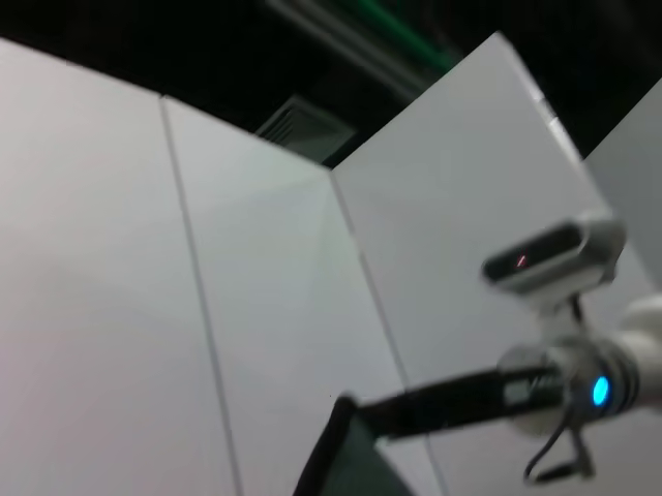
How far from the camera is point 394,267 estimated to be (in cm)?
100.6

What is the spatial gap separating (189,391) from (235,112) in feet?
6.614

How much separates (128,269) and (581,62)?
9.797 feet

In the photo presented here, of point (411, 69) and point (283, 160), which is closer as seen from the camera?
point (283, 160)

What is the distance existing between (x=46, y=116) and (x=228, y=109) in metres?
1.825

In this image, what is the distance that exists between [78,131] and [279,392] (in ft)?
1.294

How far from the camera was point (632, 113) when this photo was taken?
4.495ft

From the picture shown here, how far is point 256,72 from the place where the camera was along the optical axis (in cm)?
237.9

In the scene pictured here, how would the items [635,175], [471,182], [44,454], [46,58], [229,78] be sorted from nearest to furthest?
[44,454] → [46,58] → [471,182] → [635,175] → [229,78]

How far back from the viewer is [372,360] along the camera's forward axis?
918 mm

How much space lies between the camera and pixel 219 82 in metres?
2.401

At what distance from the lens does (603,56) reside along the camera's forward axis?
3109mm

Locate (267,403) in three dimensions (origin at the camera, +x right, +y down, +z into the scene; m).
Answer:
(-0.065, 0.176, 0.729)

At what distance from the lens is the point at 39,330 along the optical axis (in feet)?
1.942

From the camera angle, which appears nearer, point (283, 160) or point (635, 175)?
point (283, 160)

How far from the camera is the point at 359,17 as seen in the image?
2.265 meters

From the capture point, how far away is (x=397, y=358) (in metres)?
0.957

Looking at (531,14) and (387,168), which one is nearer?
(387,168)

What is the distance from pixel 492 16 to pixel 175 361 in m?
2.567

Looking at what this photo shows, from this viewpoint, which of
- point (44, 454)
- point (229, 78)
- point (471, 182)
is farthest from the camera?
point (229, 78)

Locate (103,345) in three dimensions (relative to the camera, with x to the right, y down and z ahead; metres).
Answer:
(-0.217, 0.094, 0.627)

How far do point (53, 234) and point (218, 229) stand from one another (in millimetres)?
227

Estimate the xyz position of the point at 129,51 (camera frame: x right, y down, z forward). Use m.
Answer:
(-0.682, -0.705, 2.235)
